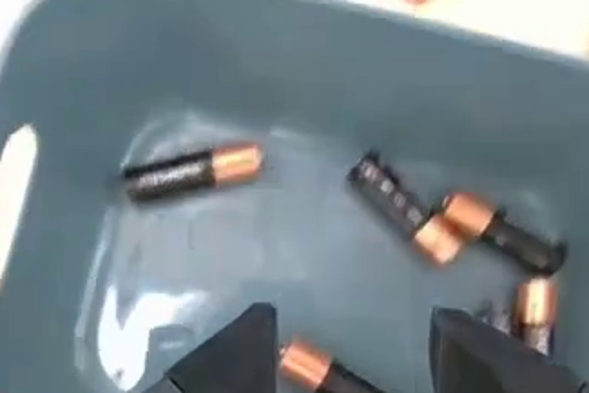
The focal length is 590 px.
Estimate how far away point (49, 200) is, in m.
0.175
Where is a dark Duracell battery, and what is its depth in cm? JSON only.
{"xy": [477, 220], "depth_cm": 21.5}
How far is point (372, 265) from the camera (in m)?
0.220
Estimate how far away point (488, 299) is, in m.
0.222
